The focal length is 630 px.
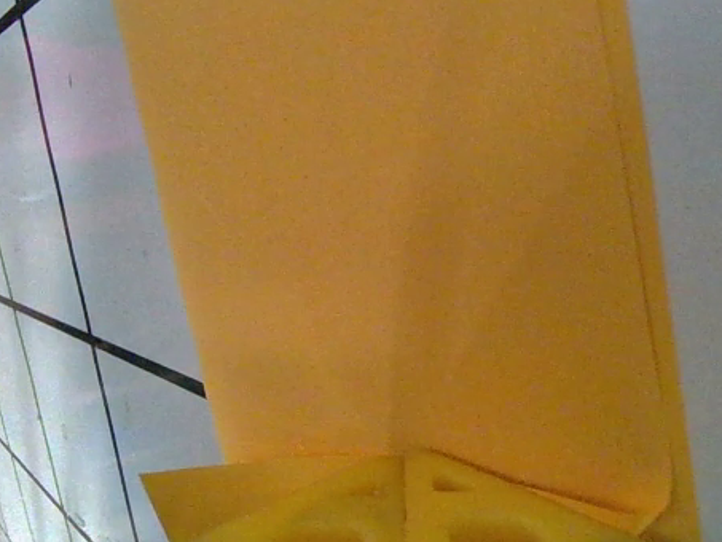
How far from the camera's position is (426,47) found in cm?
7.3

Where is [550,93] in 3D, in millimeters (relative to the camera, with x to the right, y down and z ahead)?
(19, -18, 62)

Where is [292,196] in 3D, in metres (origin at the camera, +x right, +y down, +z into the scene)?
(-0.011, -0.012, 0.100)

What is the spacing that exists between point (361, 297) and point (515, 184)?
0.03 meters

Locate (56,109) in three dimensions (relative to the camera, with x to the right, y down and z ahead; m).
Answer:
(-0.085, -0.045, 0.178)

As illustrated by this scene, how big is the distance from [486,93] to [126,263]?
12.3 cm

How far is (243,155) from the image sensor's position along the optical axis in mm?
108

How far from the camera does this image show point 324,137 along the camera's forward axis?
0.09 metres

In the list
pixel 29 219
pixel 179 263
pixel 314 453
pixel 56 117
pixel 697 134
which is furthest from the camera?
pixel 29 219

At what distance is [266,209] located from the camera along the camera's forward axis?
4.20 inches

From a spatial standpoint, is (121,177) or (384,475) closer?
(384,475)

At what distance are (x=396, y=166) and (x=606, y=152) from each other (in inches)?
1.15

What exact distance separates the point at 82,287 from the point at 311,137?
134mm

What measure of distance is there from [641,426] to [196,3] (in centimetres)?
9.5

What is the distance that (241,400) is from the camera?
5.10 inches

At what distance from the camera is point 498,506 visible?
0.07 meters

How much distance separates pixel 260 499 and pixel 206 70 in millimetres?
75

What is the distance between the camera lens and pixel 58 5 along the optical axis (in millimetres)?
159

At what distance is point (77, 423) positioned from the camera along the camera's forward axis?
0.796 ft

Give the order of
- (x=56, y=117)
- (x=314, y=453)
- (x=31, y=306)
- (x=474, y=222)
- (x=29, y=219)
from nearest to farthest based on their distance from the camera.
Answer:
1. (x=474, y=222)
2. (x=314, y=453)
3. (x=56, y=117)
4. (x=29, y=219)
5. (x=31, y=306)

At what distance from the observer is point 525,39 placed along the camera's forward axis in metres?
0.06

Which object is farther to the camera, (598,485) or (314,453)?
(314,453)

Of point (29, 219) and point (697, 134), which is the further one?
point (29, 219)
